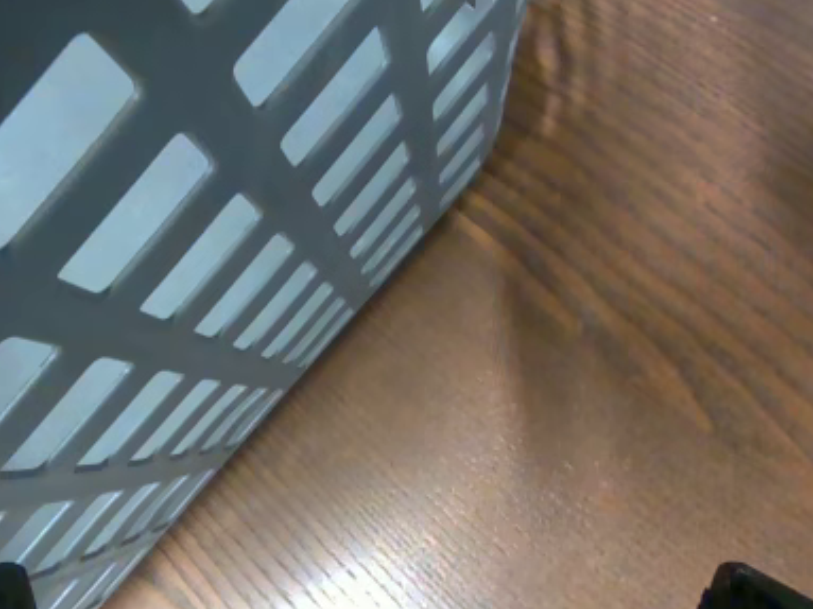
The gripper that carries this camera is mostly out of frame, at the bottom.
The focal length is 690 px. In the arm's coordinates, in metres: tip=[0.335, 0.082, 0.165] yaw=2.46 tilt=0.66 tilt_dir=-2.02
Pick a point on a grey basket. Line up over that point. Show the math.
Grey basket: at (71, 189)
Where the gripper would land: (438, 533)
Offset right in the image: about -0.029 m
Offset up in the image: about 0.050 m
Image right, in the arm's axes = (cos(yaw), sin(yaw)) = (cos(2.46), sin(2.46)) = (-0.777, 0.630)
Image up, in the arm's axes = (-sin(yaw), cos(yaw)) = (-0.630, -0.777)
Move = offset right * image right + offset up * image up = -0.029 * (-0.777, 0.630) + 0.050 * (-0.630, -0.777) = (-0.009, -0.057) m
Target = tip + move = (0.335, 0.082) + (-0.009, -0.057) = (0.326, 0.025) m
Distance to move = sqrt((-0.009)^2 + (-0.057)^2) = 0.058 m
Lined up already (within 0.02 m)? 0.058 >= 0.02, so no
